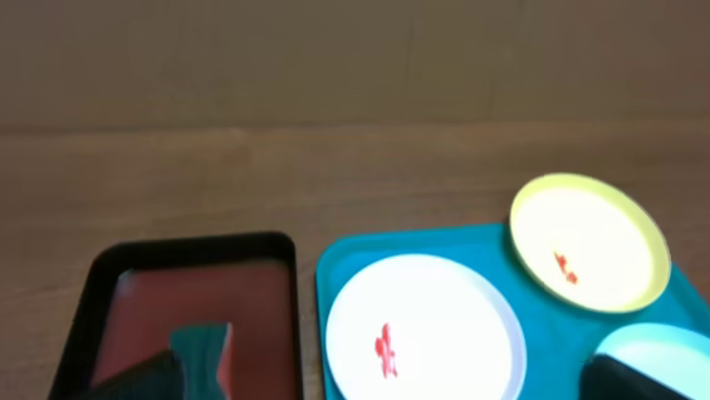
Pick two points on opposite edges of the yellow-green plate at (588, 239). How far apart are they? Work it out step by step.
True size ~ 18.7 cm
Edge pixels: (512, 205), (666, 282)
Size in pixels = sqrt((666 - 512)**2 + (282 - 205)**2) = 172 px
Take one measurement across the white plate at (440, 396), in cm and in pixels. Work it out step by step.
True size ~ 18.5 cm
Edge pixels: (333, 303), (516, 395)
Size in pixels = sqrt((516 - 333)**2 + (395 - 303)**2) = 205 px
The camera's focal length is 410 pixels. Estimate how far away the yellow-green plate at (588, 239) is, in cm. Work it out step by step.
Distance from the camera = focal length * true size / size in pixels = 410 * 18.7 / 172 = 44.6 cm
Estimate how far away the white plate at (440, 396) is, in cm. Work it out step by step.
Distance from the camera = focal length * true size / size in pixels = 410 * 18.5 / 205 = 37.0 cm
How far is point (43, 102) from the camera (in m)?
0.526
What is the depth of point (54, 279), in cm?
40.6
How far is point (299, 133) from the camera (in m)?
0.599
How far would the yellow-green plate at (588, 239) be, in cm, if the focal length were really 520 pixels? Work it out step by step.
Distance from the camera = focal length * true size / size in pixels = 520 * 18.7 / 172 = 56.5 cm
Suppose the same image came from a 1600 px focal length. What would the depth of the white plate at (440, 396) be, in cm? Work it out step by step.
Distance from the camera = focal length * true size / size in pixels = 1600 * 18.5 / 205 = 144.4 cm
